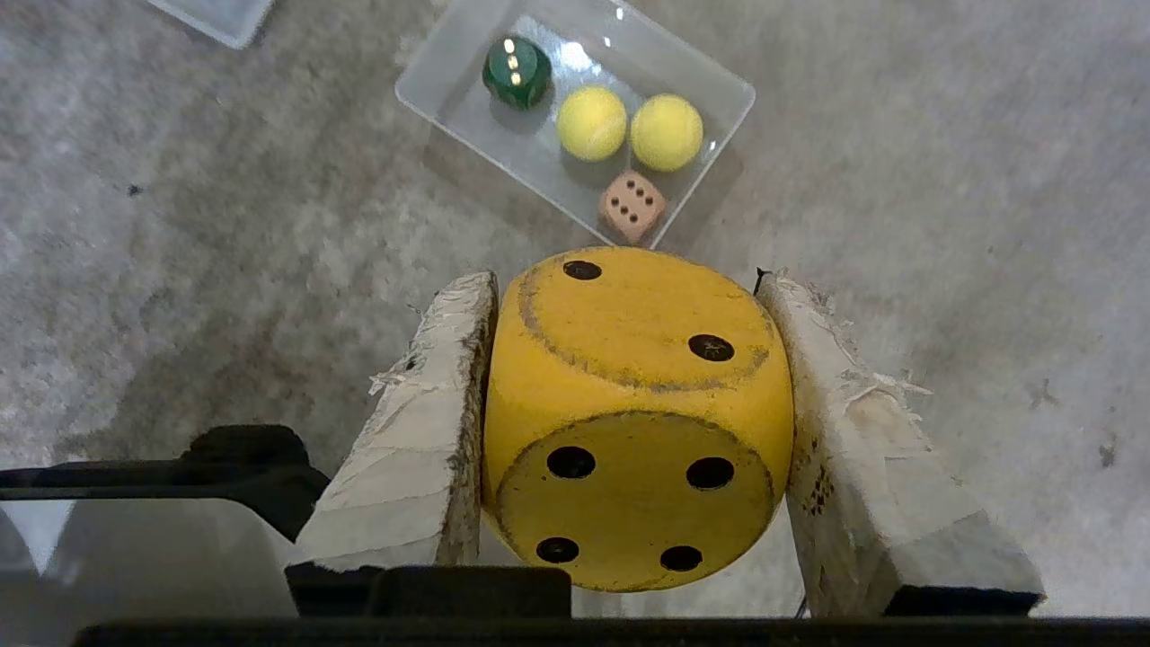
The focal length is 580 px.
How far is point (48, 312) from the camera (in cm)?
59.8
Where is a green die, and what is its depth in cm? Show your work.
Position in the image: (517, 66)
Edges: (486, 56), (547, 87)
Size in the image = √((547 − 486)² + (87 − 56)²) = 68 px
True size ≈ 6.0 cm
Distance = focal length × true size / size in the image = 580 × 6.0 / 68 = 51.2 cm
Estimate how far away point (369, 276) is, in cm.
57.9
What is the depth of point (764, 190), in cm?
55.6
